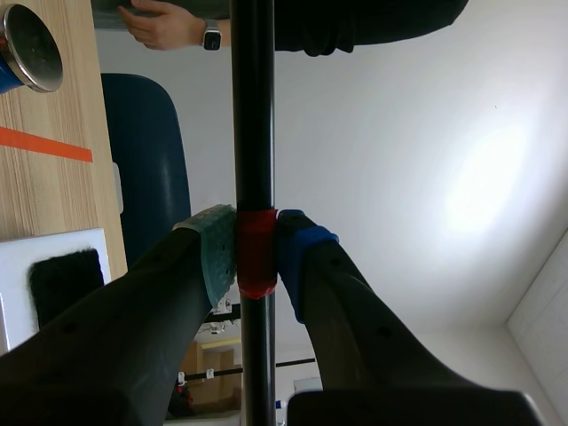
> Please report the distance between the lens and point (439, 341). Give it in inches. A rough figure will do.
about 94 inches
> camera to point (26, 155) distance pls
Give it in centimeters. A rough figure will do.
about 39 centimeters
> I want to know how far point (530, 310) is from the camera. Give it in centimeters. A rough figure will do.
about 221 centimeters
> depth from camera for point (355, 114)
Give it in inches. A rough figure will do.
about 51 inches
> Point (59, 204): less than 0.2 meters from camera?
no
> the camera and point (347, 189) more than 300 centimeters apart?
no
